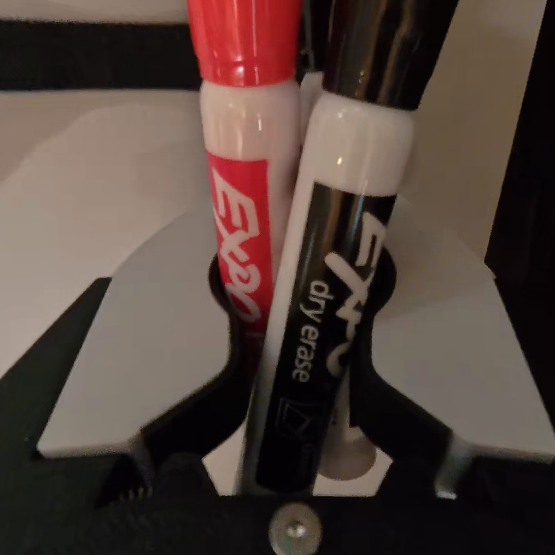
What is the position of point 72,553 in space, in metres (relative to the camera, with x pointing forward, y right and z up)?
(0.054, -0.022, -0.029)

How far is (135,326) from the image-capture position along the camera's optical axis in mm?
85

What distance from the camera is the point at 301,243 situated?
7.3cm

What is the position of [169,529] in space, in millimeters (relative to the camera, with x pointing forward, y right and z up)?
(55, -12, -28)

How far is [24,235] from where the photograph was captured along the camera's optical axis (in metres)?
0.17

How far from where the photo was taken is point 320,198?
68 mm

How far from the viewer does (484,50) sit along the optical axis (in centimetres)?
14.9

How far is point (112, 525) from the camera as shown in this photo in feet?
0.18

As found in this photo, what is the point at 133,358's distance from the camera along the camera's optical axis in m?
0.08

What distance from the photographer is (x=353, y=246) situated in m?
0.07

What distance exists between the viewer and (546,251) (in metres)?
0.25
